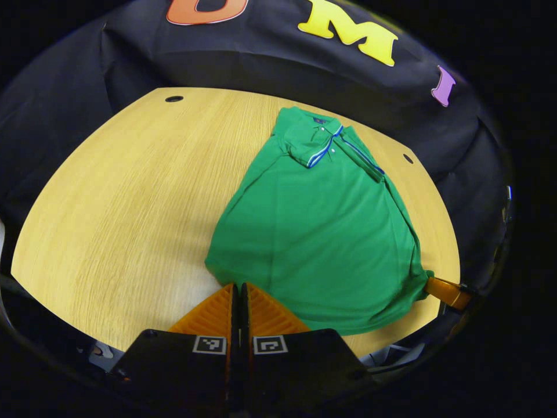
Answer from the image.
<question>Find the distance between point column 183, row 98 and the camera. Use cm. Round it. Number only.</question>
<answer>39</answer>
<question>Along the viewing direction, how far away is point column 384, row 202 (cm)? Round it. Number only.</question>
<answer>34</answer>
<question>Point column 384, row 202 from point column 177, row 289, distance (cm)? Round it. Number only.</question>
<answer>39</answer>
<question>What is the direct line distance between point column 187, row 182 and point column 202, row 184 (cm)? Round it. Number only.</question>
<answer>2</answer>
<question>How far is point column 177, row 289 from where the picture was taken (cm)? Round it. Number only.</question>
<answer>16</answer>
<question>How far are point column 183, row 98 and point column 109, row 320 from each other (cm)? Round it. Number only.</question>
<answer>60</answer>
